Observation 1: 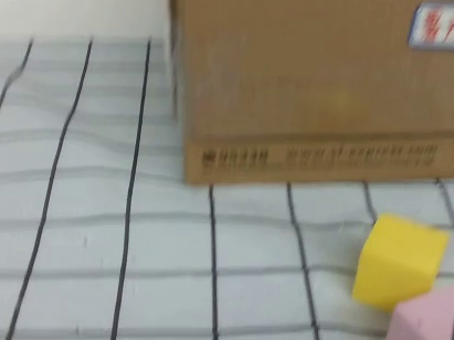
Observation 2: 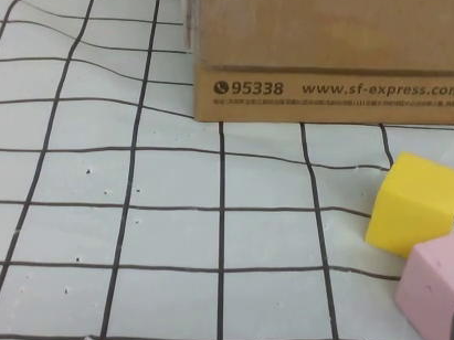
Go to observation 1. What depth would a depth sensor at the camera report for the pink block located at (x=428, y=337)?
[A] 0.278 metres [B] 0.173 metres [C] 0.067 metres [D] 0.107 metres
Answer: [A]
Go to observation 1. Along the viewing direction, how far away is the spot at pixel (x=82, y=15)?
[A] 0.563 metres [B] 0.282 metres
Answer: [A]
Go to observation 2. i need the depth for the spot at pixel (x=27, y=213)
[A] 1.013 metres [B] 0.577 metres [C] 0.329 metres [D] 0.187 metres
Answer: [C]
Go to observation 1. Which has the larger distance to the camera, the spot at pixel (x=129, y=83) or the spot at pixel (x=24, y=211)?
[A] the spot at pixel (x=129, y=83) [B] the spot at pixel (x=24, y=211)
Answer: [A]
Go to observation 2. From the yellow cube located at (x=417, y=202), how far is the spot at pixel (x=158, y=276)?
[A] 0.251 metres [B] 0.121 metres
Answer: [B]
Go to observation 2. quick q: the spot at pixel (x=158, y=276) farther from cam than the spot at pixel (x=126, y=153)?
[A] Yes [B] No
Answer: [B]
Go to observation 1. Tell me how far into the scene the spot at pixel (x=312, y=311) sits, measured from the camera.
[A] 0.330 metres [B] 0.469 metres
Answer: [A]
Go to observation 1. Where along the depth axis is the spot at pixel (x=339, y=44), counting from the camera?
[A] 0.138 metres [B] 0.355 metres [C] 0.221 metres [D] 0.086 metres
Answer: [B]
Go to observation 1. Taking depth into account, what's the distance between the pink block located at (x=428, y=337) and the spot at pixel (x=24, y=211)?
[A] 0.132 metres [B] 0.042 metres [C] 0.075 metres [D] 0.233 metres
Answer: [D]
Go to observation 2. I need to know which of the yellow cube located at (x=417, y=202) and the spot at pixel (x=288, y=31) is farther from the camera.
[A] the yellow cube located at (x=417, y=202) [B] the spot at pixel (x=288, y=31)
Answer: [B]
